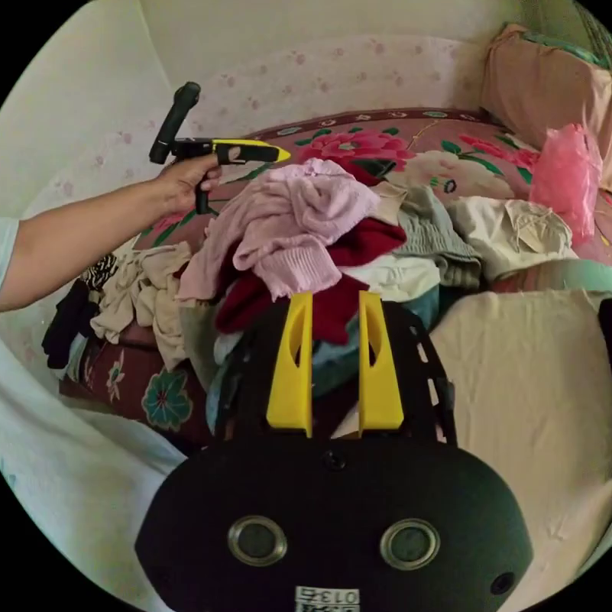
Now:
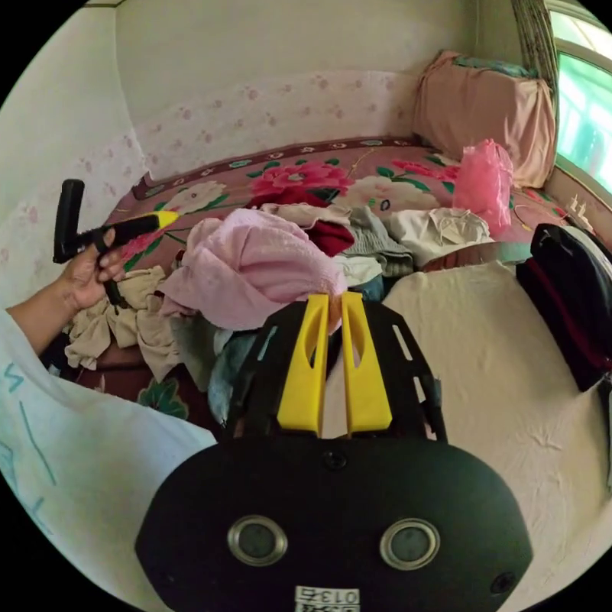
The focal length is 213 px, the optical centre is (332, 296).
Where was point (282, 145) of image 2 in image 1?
[335, 112]
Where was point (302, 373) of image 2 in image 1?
moved
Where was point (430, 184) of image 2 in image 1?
[503, 168]
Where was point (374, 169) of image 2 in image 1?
[437, 142]
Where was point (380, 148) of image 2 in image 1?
[444, 121]
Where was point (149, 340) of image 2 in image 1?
[163, 326]
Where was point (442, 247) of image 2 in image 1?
[518, 254]
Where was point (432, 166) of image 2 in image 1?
[503, 147]
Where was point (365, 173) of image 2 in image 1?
[428, 147]
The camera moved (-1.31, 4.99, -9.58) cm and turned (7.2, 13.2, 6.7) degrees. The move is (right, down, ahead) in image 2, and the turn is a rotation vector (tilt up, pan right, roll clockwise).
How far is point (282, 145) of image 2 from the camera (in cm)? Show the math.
Same point in image 1: (335, 112)
Lens distortion: too large to triangulate
Depth ≈ 132.0 cm
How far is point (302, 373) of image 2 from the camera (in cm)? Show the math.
Same point in image 1: it moved, so can't triangulate
Depth ≈ 7.3 cm
